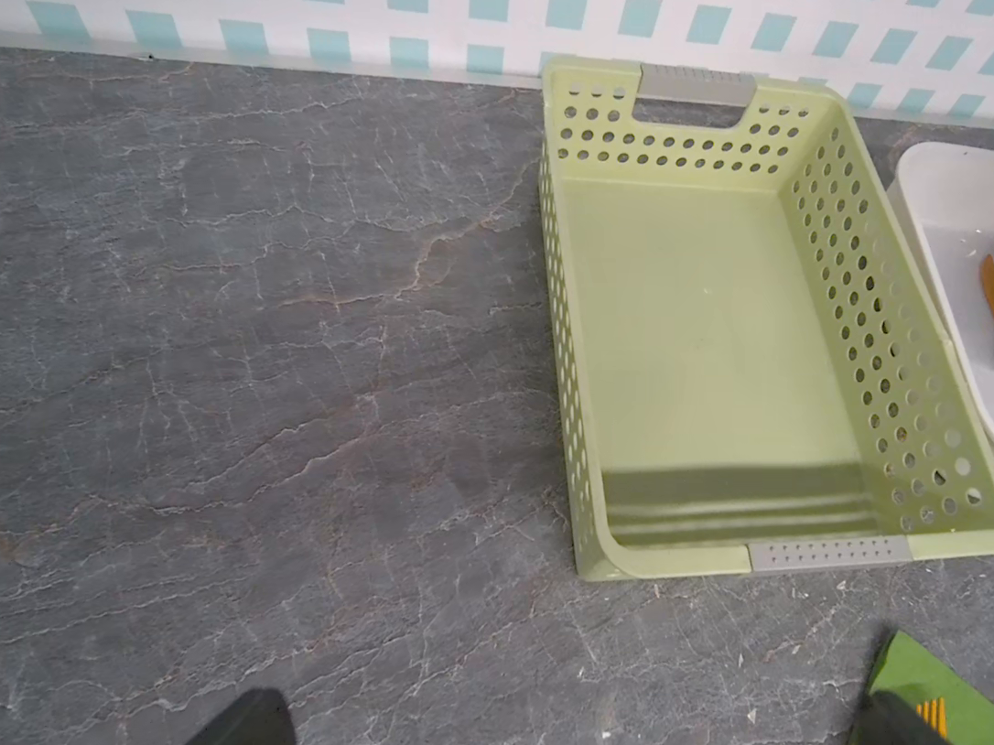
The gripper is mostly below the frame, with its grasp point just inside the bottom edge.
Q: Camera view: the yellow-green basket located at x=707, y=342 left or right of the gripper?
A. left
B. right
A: B
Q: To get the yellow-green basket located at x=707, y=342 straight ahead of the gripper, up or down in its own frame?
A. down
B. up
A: A
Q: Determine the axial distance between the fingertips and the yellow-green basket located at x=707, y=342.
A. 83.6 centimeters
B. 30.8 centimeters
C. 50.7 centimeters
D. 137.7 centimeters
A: B
